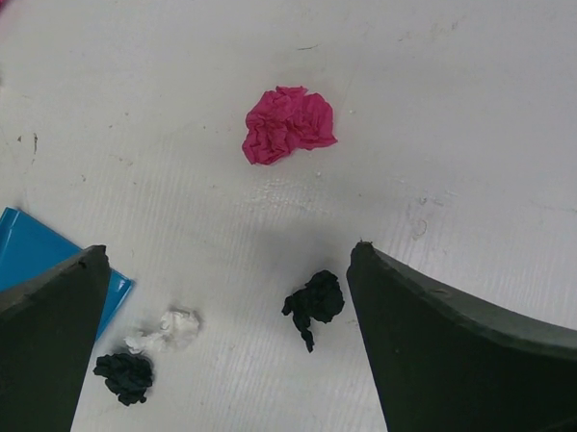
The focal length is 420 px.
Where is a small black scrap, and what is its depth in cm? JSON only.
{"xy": [314, 302], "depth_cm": 27.1}
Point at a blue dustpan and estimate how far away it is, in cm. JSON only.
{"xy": [25, 249], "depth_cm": 34.2}
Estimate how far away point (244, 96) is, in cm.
30.4
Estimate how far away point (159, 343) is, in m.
0.30
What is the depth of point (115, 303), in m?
0.32
